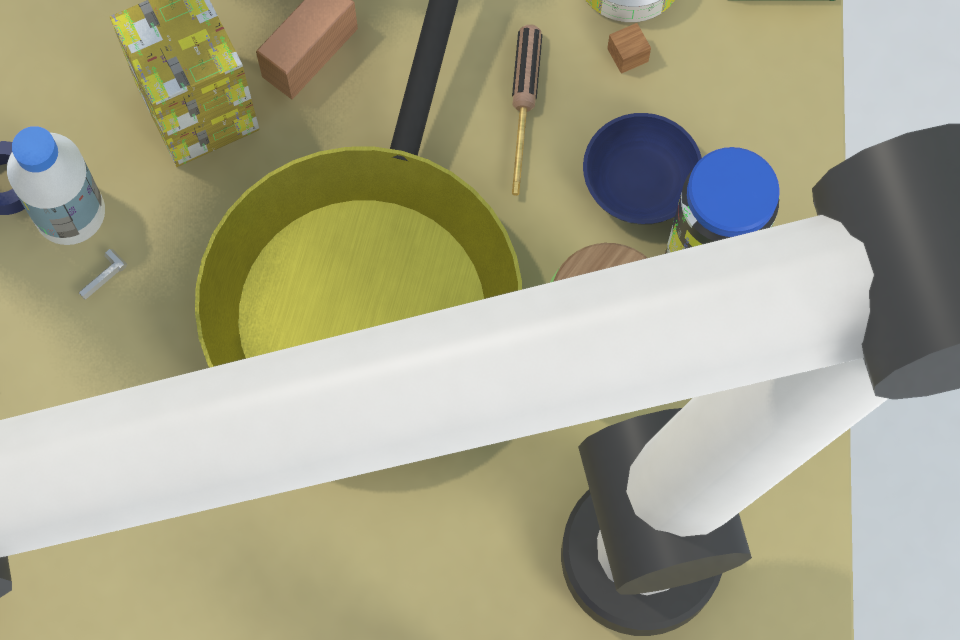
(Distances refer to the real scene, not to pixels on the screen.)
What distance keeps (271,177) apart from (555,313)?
0.60 m

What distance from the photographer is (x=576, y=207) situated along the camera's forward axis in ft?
4.70

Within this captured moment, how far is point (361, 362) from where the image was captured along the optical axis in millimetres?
858

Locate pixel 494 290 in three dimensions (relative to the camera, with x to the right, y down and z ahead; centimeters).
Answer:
(1.1, -2.2, 139.3)

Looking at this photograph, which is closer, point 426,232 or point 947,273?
point 947,273

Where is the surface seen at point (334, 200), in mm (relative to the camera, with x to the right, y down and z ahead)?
(-112, -92, 1428)

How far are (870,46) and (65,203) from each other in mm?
1438

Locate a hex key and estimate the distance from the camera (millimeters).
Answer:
(105, 275), 1407 millimeters

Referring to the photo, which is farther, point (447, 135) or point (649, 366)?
point (447, 135)

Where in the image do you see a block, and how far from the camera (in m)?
(306, 43), 1.425 m

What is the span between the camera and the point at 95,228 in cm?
142.1

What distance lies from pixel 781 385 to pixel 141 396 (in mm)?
312

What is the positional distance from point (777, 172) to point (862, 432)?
3.123ft

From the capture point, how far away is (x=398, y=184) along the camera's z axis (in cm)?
141.7

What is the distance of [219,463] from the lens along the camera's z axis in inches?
34.31

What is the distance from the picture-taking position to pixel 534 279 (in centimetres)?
141.5

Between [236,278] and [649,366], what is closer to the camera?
[649,366]

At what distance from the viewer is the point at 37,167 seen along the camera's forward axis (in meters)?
1.31

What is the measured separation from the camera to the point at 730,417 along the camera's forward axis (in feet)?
3.22
